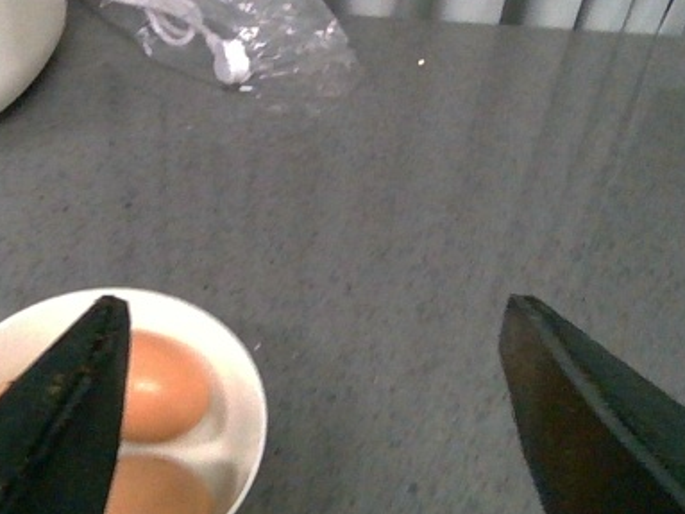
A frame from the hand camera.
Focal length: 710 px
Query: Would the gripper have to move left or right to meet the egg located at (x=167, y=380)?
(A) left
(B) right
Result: A
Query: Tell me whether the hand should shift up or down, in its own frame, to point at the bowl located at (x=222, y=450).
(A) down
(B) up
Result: A
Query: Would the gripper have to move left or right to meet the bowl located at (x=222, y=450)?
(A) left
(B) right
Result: A
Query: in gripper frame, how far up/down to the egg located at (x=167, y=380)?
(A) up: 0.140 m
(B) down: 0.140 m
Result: B
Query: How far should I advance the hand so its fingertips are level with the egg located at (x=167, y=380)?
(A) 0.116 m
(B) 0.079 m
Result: A
